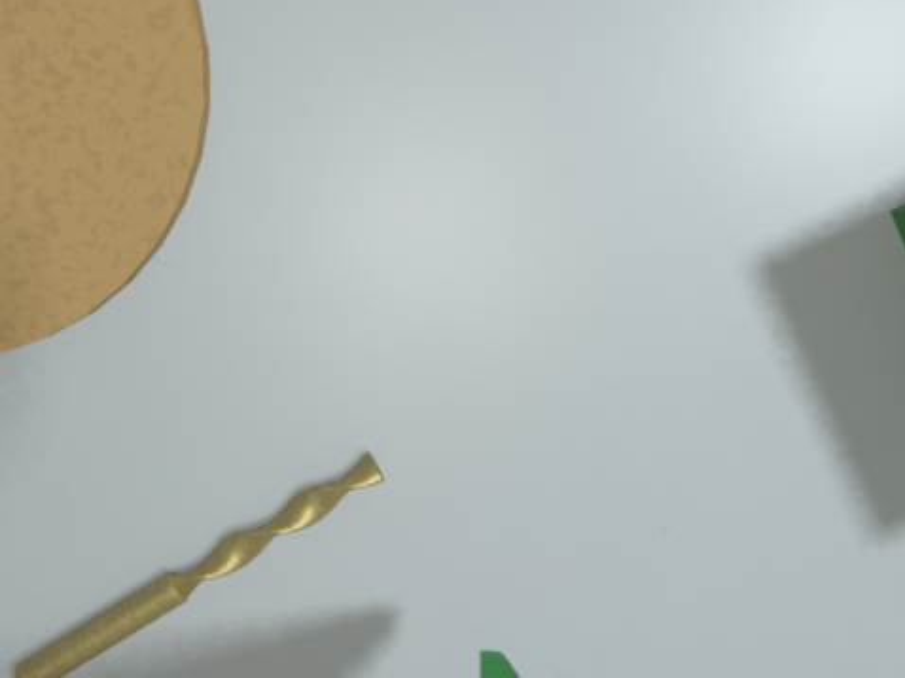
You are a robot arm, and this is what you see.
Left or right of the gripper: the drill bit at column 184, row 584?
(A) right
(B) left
B
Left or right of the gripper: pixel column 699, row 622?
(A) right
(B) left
A
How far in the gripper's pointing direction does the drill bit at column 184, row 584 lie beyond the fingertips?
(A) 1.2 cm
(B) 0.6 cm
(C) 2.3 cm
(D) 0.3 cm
C
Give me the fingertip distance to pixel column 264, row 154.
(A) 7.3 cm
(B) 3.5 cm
A
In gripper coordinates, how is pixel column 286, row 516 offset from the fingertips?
right by 0.6 cm, up by 1.1 cm, forward by 2.4 cm
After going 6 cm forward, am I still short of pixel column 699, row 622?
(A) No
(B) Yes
A
